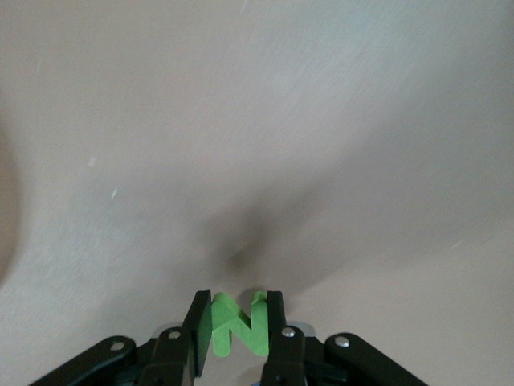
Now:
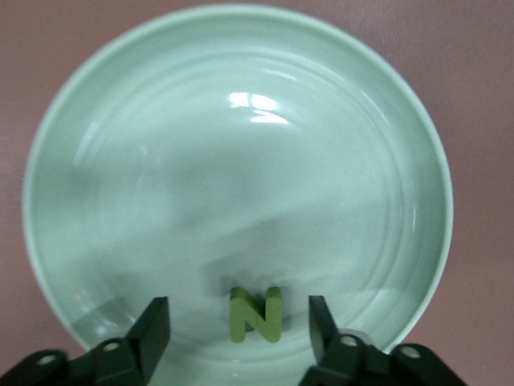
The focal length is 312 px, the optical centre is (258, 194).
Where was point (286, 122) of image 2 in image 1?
out of view
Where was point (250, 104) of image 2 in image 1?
out of view
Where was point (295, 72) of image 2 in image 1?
out of view
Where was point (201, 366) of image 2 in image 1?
out of view
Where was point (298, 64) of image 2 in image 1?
out of view
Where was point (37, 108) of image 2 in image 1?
out of view
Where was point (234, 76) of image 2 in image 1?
out of view
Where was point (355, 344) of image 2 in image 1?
on the gripper
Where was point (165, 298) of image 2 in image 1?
on the gripper
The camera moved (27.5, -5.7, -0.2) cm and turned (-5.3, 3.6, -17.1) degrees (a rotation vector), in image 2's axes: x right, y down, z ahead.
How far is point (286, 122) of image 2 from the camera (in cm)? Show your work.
Same point in image 1: out of view, so can't triangulate
Depth by eye ≈ 15.3 cm
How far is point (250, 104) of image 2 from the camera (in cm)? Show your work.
Same point in image 1: out of view, so can't triangulate
Depth by eye ≈ 15.1 cm
